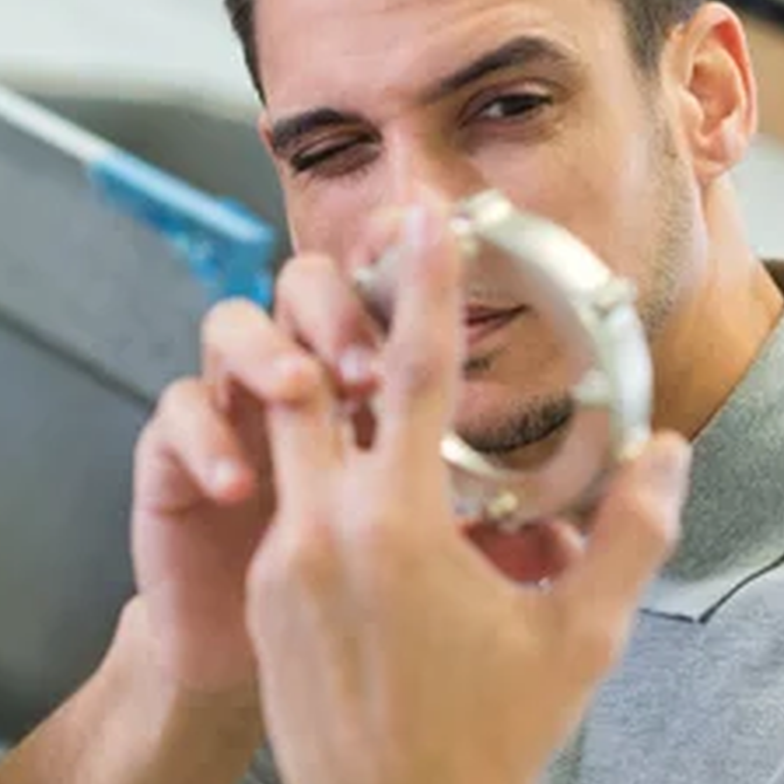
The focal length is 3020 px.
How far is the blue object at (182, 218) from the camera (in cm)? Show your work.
Edge pixels: (106, 150), (270, 301)
Real size ≈ 12.3 cm
Apparent size = √((270 - 106)² + (301 - 150)²) = 223 px
Depth = focal length · real size / apparent size = 3020 · 12.3 / 223 = 166.6 cm
